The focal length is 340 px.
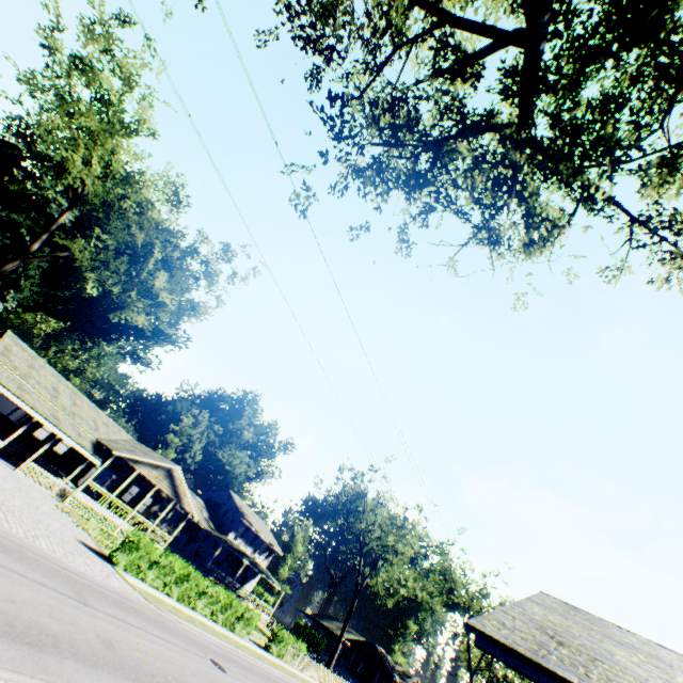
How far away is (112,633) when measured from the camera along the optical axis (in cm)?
1155

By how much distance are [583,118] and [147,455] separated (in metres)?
36.1

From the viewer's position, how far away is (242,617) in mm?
26422

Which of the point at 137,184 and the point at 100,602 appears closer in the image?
the point at 100,602

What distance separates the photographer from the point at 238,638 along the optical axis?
2509 cm

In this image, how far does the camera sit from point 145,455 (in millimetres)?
30547

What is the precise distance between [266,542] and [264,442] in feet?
80.5

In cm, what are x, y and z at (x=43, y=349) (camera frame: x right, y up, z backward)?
(-6245, -168, -7150)

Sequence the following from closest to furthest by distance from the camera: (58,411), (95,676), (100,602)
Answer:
(95,676) → (100,602) → (58,411)

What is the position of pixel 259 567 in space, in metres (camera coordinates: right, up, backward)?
(-11.00, -30.40, -46.00)

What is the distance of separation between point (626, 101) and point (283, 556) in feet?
282

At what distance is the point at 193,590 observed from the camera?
2292cm

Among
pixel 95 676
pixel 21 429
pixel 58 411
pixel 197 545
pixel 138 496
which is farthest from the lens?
pixel 197 545

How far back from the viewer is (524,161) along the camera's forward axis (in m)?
8.04

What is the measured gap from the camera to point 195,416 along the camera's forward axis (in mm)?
64750

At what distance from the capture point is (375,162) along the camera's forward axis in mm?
8531

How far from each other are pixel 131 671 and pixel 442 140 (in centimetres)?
1763

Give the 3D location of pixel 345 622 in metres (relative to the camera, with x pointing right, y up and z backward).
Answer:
(0.44, -33.25, -40.38)

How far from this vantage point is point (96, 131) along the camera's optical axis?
19.7m

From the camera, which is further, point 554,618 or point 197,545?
point 197,545

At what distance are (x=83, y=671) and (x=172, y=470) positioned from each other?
25222mm

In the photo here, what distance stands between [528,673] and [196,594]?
27.3 meters

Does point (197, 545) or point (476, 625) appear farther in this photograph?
point (197, 545)
